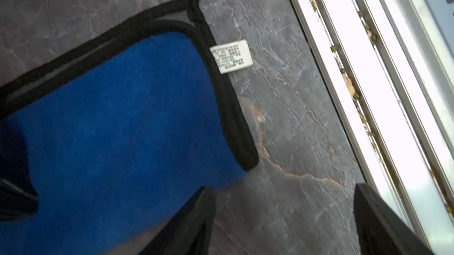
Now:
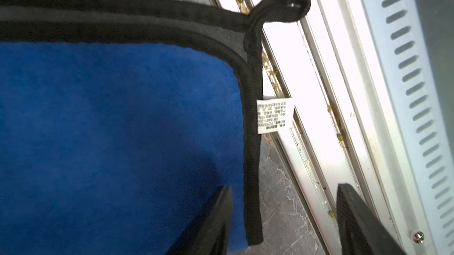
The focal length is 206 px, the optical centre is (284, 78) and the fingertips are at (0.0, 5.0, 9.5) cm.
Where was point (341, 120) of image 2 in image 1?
[446, 188]
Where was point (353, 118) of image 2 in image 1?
out of view
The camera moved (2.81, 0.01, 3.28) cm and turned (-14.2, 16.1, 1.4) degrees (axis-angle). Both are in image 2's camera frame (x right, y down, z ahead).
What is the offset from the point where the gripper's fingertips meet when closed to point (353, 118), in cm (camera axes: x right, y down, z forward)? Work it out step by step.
Match in image 1: out of view, so can't triangulate
Depth ≈ 15.5 cm
Right of the camera = (x - centre x) · depth / focal length = (353 - 284) · 15.5 / 206 = 5.2 cm
Down from the camera = (y - centre y) · depth / focal length = (118 - 78) · 15.5 / 206 = 3.0 cm
From the fingertips = (right, down, depth) - fingertips = (5.2, 3.0, 15.5) - (0.0, 5.0, 9.5) = (5.2, -2.0, 6.0) cm
Between the fingers? no
